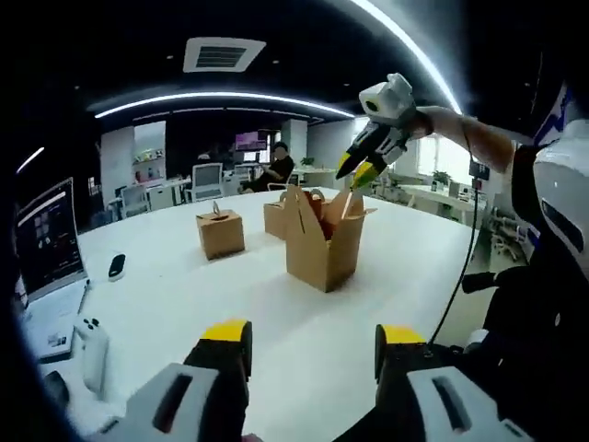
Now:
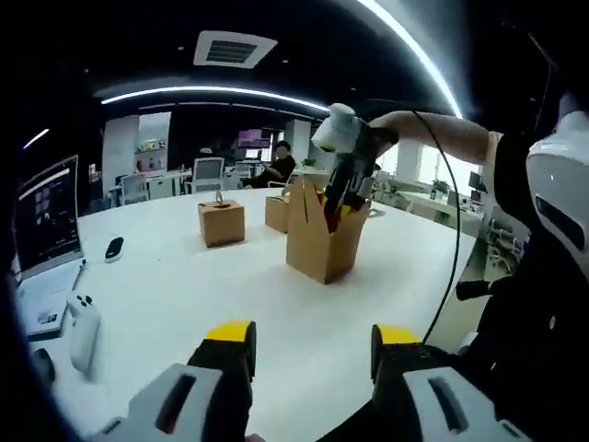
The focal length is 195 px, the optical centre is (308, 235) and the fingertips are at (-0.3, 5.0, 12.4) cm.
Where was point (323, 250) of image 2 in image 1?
[322, 258]
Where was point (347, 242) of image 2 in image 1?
[346, 246]
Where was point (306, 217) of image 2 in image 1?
[302, 227]
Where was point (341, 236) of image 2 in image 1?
[340, 243]
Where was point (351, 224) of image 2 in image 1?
[348, 230]
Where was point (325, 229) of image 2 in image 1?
[321, 237]
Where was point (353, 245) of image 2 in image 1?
[354, 248]
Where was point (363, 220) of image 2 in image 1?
[361, 225]
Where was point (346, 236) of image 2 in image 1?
[345, 240]
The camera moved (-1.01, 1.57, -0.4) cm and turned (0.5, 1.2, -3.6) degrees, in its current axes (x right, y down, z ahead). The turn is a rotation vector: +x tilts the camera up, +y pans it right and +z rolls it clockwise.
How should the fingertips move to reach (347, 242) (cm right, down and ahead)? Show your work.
Same point in image 1: (346, 246)
Lens distortion: small
Corrected for the turn = (346, 246) rotated by (-0.5, -1.2, 3.6) degrees = (341, 250)
Shift in y = 250 - 242 = 8 px, too small to triangulate
Estimated depth ~ 32.4 cm
Right of the camera = (x - centre x) * depth / focal length = (347 - 308) * 32.4 / 195 = 6.5 cm
Down from the camera = (y - centre y) * depth / focal length = (242 - 235) * 32.4 / 195 = 1.2 cm
Offset = (right, down, depth) - fingertips = (6.5, 1.2, 32.4) - (-0.3, 5.0, 12.4) = (6.8, -3.8, 20.0) cm
Between the fingers? no
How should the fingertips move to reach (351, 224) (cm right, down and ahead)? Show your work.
Same point in image 1: (348, 230)
Lens distortion: small
Corrected for the turn = (348, 230) rotated by (-0.5, -1.2, 3.6) degrees = (344, 234)
Shift in y = 234 - 224 = 10 px
Pixels from centre = 234 - 235 = -1 px
Depth = (focal length * move down - pixels from centre * move ahead) / shift = (195 * 1.57 - (-1) * (-0.4)) / 10 = (306.15 - 0.4) / 10 = 305.75 / 10 = 30.6 cm
Right of the camera ~ 6.8 cm
Down from the camera ~ -1.9 cm
Offset = (right, down, depth) - fingertips = (6.8, -1.9, 30.6) - (-0.3, 5.0, 12.4) = (7.1, -6.9, 18.2) cm
Between the fingers? no
